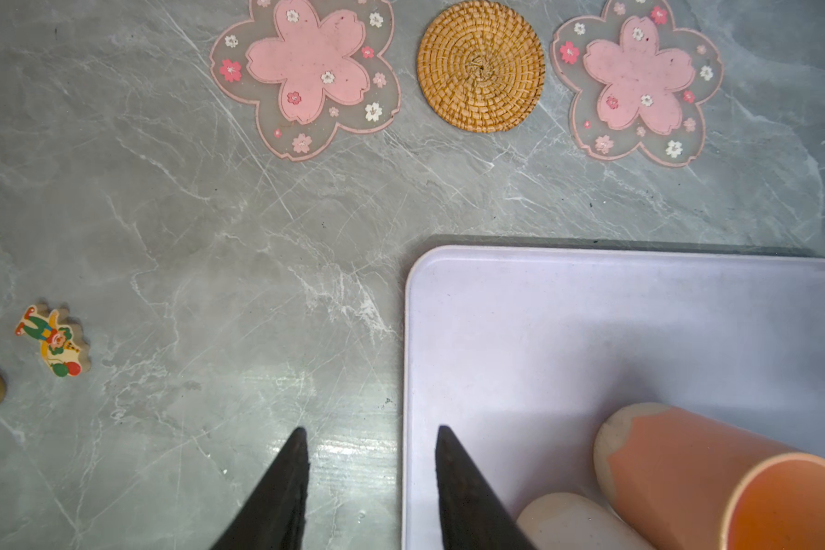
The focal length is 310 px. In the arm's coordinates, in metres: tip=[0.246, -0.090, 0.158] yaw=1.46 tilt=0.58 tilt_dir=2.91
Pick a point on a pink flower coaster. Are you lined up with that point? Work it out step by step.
Pink flower coaster: at (642, 69)
Where the gripper would land: (359, 359)
Offset right in the image ~ 0.247 m
Offset up in the image ~ 0.229 m
Image right, in the arm's axes = (cos(yaw), sin(yaw)) = (cos(1.46), sin(1.46)) = (0.111, 0.994)
Image up, in the arm's axes = (-sin(yaw), cos(yaw)) = (-0.994, 0.111)
Move = offset right * image right + offset up * image up = 0.247 * (0.111, 0.994) + 0.229 * (-0.994, 0.111) = (-0.200, 0.271) m
Goal = tip + move = (0.246, -0.090) + (-0.200, 0.271) = (0.046, 0.181) m
Length of the move = sqrt((-0.200)**2 + 0.271**2) = 0.337 m
Lined up (within 0.02 m)? 0.337 >= 0.02, so no
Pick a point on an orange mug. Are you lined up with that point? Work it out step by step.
Orange mug: at (710, 487)
Where the gripper would land: (359, 359)
Offset right in the image ~ 0.180 m
Offset up in the image ~ -0.049 m
Image right, in the arm's axes = (cos(yaw), sin(yaw)) = (cos(1.46), sin(1.46)) = (0.111, 0.994)
Image up, in the arm's axes = (-sin(yaw), cos(yaw)) = (-0.994, 0.111)
Move = offset right * image right + offset up * image up = 0.180 * (0.111, 0.994) + (-0.049) * (-0.994, 0.111) = (0.069, 0.173) m
Goal = tip + move = (0.246, -0.090) + (0.069, 0.173) = (0.315, 0.083) m
Length of the move = sqrt(0.069**2 + 0.173**2) = 0.186 m
Lined up (within 0.02 m)? 0.186 >= 0.02, so no
